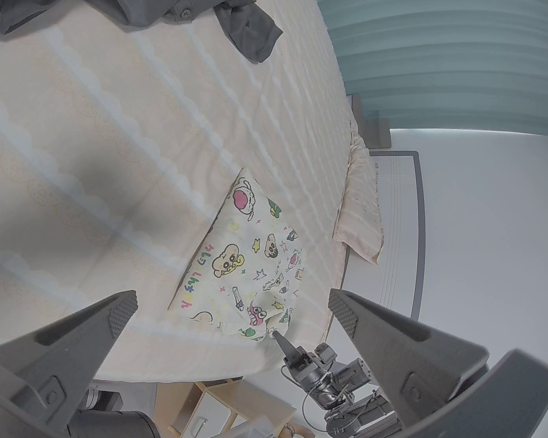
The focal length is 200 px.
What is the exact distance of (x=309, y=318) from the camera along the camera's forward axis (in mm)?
743

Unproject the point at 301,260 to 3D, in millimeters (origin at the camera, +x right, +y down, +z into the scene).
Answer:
(66, 97, 485)

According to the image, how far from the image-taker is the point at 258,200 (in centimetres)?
29.6

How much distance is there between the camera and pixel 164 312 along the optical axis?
0.205 metres

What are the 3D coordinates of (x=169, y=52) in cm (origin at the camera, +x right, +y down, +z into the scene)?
(-10.9, -18.6, 16.1)

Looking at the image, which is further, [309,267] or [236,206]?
[309,267]

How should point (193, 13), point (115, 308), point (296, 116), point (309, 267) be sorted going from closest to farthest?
1. point (115, 308)
2. point (193, 13)
3. point (296, 116)
4. point (309, 267)

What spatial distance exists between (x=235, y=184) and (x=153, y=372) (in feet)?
0.904

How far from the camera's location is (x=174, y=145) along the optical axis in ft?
0.632

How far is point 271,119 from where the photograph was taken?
359 millimetres

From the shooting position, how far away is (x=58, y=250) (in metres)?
0.104

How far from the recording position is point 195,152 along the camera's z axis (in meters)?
0.218

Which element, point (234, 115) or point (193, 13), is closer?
point (193, 13)

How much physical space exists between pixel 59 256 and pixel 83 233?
0.094ft

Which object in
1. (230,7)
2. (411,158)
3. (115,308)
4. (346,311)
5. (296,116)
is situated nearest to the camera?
(115,308)

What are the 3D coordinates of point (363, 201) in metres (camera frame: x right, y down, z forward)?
(0.460, -0.083, 1.025)

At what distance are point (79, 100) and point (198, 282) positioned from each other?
0.219m

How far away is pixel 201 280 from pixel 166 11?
0.303m

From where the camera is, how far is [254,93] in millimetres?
305

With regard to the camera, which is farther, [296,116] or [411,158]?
[411,158]

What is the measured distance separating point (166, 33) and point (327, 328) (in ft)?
4.032

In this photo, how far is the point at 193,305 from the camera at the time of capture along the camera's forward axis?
0.707 feet

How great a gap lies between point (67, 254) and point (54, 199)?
0.046 meters
